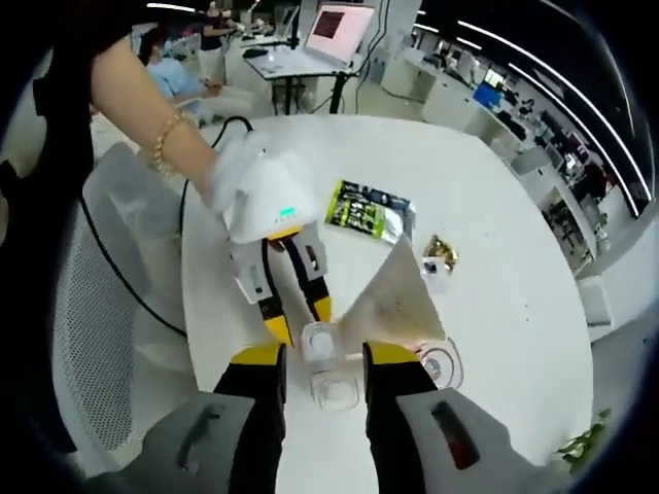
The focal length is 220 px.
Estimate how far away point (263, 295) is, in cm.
19.8
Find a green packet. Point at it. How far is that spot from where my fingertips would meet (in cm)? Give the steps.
Where the fingertips would meet: pixel (343, 338), depth ≈ 12.8 cm
Green packet: pixel (376, 213), depth ≈ 37.2 cm
Forward = object depth - fingertip depth = 37.2 - 12.8 = 24.4 cm
Right of the fingertips ≈ 7.7 cm
Down from the fingertips ≈ -11.8 cm
Total distance = √(forward² + right² + down²) = √(24.4² + 7.7² + (-11.8)²) = 28.2 cm
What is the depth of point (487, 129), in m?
1.732
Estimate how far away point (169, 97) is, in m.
0.827
